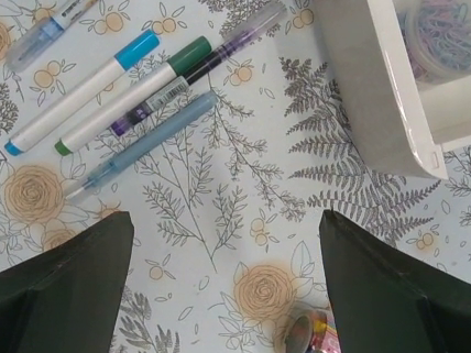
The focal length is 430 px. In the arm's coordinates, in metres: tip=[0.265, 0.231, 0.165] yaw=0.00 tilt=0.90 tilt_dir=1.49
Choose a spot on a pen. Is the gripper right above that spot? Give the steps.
Pen: pixel (46, 31)
Where the gripper would land: (207, 197)
Error right in the image ≈ -0.105 m
Error up in the image ≈ 0.109 m
Image right, in the arm's axes = (cos(yaw), sin(yaw)) = (cos(0.00), sin(0.00)) = (1.000, 0.000)
Image up, in the arm's axes = (-sin(yaw), cos(yaw)) = (0.000, 1.000)
Move = error right × image right + error up × image up = -0.105 × (1.000, 0.000) + 0.109 × (0.000, 1.000) = (-0.105, 0.109) m
Target = tip + move = (0.265, 0.231) + (-0.105, 0.109) = (0.160, 0.340) m
Distance to move = √((-0.105)² + 0.109²) = 0.151 m
Lined up (within 0.02 m)? 0.151 ≥ 0.02, so no
